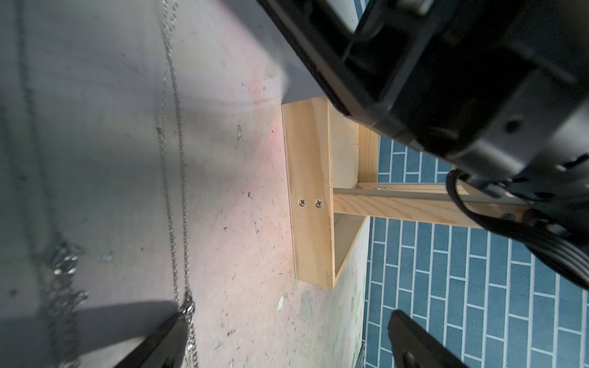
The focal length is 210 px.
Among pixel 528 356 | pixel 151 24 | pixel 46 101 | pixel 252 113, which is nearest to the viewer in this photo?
pixel 46 101

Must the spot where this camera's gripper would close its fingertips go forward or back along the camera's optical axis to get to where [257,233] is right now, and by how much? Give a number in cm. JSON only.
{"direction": "forward", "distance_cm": 5.2}

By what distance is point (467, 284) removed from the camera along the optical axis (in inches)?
22.28

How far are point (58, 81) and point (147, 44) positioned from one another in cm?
3.3

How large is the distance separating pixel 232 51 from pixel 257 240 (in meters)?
0.111

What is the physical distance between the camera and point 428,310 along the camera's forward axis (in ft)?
1.990

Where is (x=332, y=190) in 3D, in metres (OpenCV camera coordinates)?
(0.037, -0.004, 0.168)

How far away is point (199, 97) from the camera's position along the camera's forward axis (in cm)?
10.0

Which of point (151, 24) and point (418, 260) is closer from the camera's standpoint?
point (151, 24)

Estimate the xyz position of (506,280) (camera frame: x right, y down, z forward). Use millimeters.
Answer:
(563, 199, 529)

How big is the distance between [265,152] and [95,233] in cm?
10.2

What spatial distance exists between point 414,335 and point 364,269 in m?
0.579

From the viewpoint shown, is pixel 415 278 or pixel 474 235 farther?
pixel 415 278

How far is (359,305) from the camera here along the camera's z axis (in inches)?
22.42

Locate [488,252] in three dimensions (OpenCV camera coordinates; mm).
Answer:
(536, 137, 548)

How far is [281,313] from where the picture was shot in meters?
0.184

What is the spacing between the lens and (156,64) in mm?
83

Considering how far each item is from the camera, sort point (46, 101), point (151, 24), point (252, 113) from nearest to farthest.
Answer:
point (46, 101)
point (151, 24)
point (252, 113)

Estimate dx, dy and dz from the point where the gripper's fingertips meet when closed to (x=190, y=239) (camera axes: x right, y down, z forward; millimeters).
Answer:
(-47, -31, 5)

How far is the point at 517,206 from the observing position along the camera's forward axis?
11.2 cm

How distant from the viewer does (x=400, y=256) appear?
0.649 meters

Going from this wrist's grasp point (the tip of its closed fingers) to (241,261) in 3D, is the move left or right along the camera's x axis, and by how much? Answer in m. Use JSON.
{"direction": "left", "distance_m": 0.030}

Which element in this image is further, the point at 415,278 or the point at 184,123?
the point at 415,278

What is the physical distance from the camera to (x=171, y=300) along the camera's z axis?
0.093 m

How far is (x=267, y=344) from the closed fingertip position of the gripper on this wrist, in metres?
0.097

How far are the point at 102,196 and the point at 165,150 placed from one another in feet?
0.090
